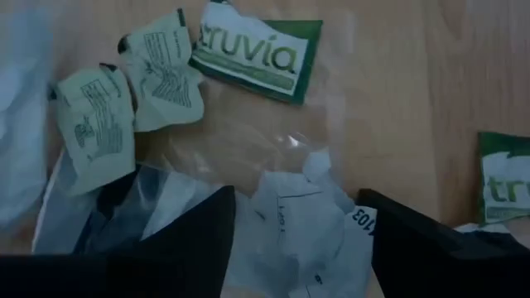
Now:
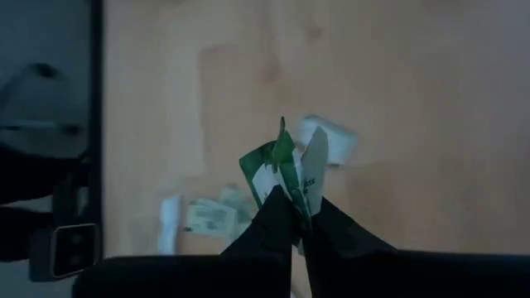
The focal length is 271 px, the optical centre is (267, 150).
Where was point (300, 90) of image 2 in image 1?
out of view
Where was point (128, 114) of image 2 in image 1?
out of view
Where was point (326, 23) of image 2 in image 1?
out of view
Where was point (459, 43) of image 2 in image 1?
out of view
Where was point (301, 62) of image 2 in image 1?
out of view
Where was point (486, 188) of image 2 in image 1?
out of view
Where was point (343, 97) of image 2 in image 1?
out of view
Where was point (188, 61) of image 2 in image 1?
out of view
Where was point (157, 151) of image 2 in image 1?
out of view
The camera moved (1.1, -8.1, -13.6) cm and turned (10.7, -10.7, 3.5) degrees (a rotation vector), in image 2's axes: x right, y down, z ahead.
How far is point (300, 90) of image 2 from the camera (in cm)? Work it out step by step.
Match in image 1: out of view, so can't triangulate
Depth ≈ 26.2 cm
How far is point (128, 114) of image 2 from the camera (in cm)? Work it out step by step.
Match in image 1: out of view, so can't triangulate
Depth ≈ 29.8 cm
